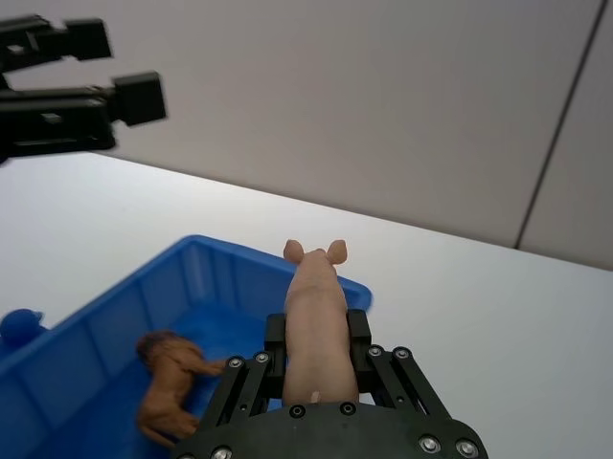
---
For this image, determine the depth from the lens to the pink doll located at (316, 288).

16.0 cm

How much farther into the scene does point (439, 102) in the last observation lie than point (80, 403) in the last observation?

15.2 cm

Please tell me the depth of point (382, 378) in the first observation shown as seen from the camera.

12.7 cm

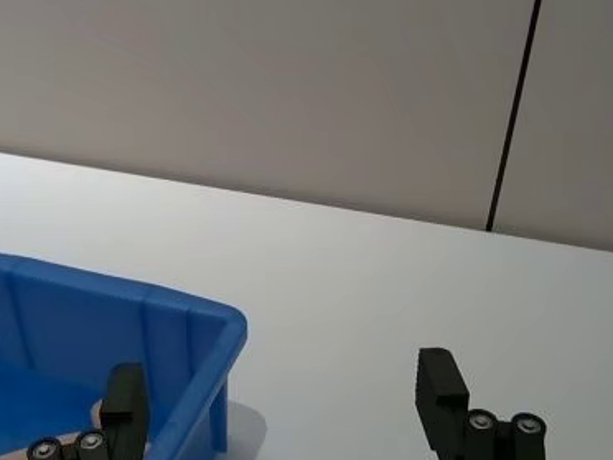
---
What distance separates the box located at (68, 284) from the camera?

30.8 cm

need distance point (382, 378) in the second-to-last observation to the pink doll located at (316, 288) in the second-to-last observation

4.7 cm

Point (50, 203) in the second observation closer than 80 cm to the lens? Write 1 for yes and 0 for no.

1

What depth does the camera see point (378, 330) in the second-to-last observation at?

34.5 cm

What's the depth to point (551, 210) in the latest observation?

49.0 cm

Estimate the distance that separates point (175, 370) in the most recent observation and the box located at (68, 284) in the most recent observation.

6.7 cm

